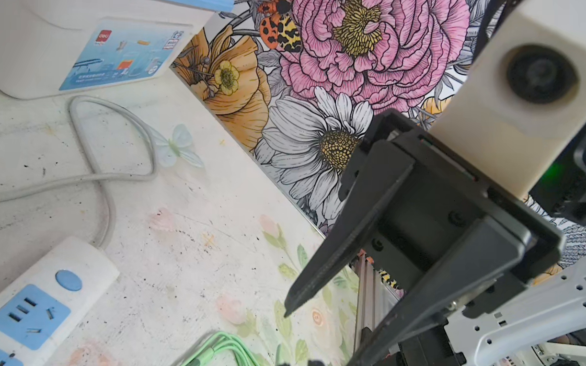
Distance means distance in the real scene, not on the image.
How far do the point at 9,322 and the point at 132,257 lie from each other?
12.7 centimetres

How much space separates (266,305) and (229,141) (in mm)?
316

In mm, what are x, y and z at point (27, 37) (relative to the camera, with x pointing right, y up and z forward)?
(-239, 122, 307)

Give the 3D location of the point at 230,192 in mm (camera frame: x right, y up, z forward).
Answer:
(-102, -16, 534)

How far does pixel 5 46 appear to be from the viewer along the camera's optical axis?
0.32 meters

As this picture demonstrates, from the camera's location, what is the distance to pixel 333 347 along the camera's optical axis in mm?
477

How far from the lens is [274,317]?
1.407ft

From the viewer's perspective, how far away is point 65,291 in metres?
0.25

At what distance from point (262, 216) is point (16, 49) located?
36.1cm

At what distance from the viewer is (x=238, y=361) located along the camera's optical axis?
0.35 metres

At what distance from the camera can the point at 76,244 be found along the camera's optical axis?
278 mm

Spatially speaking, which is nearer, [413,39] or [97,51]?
[97,51]

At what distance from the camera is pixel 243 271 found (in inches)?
17.35

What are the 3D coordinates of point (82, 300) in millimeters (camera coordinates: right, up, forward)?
(-165, -87, 255)

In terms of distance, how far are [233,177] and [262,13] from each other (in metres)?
0.31

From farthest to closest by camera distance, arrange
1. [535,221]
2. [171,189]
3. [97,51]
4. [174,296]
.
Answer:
[171,189], [97,51], [174,296], [535,221]

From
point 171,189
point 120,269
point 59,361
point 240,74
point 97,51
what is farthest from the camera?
point 240,74

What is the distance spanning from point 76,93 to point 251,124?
1.134 ft

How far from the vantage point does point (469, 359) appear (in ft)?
1.29

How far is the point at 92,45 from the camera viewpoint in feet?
1.17

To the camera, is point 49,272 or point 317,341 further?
point 317,341

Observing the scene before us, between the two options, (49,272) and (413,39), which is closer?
(49,272)

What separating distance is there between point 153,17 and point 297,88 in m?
0.33
